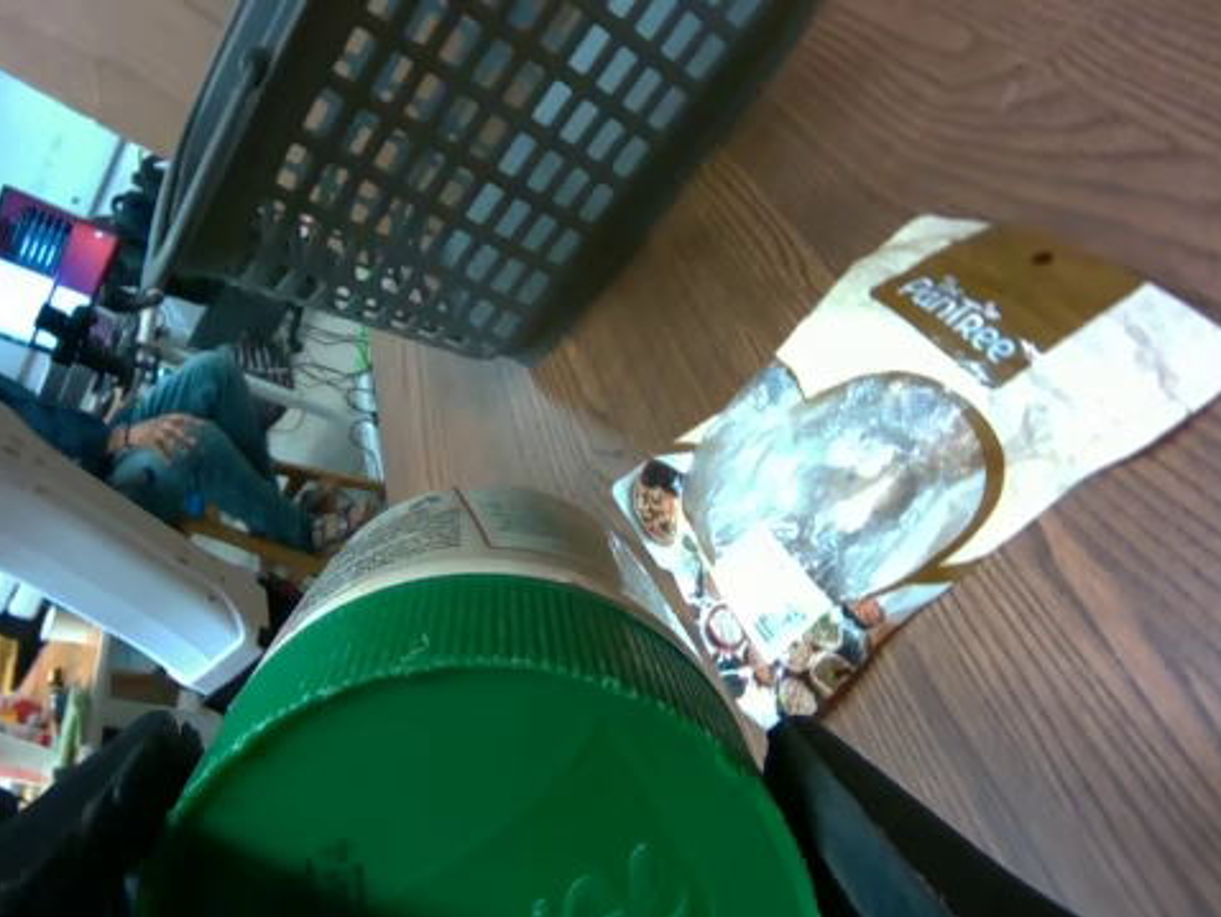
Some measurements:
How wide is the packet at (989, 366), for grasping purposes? 0.119 meters
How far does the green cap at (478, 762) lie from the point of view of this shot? 0.071 meters
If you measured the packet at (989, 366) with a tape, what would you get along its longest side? 0.219 meters
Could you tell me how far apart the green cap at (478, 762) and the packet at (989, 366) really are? 0.307 meters
